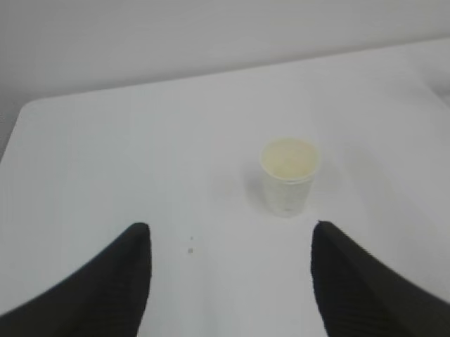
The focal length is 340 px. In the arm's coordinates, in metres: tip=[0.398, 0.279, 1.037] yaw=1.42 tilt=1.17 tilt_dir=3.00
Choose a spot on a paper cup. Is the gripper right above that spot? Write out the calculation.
Paper cup: pixel (290, 159)
Where the gripper would land: below the picture
Error right in the picture ≈ 0.078 m
Error up in the picture ≈ 0.263 m
Picture right, in the arm's axes = (cos(yaw), sin(yaw)) = (cos(1.42), sin(1.42)) = (0.150, 0.989)
Picture up, in the arm's axes = (-sin(yaw), cos(yaw)) = (-0.989, 0.150)
Move = error right * picture right + error up * picture up = 0.078 * (0.150, 0.989) + 0.263 * (-0.989, 0.150) = (-0.248, 0.117) m
New position = tip + move = (0.398, 0.279) + (-0.248, 0.117) = (0.150, 0.396) m
Length of the move = sqrt((-0.248)^2 + 0.117^2) = 0.274 m
Lined up (within 0.02 m)? 0.274 >= 0.02, so no
